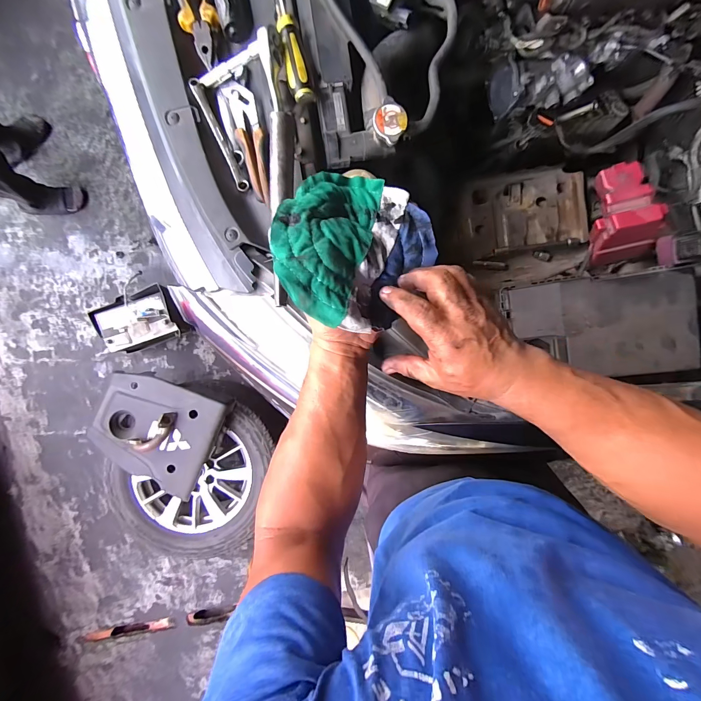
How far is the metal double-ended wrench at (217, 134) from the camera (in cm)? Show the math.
Edge pixels: (192, 79), (246, 192)
Real size parallel to the image plane ≈ 18.2 cm
Size in pixels = √((246 − 192)² + (192 − 79)²) = 125 px
Focal length ≈ 330 px
Distance from the camera = focal length × real size / size in pixels = 330 × 18.2 / 125 = 48.0 cm
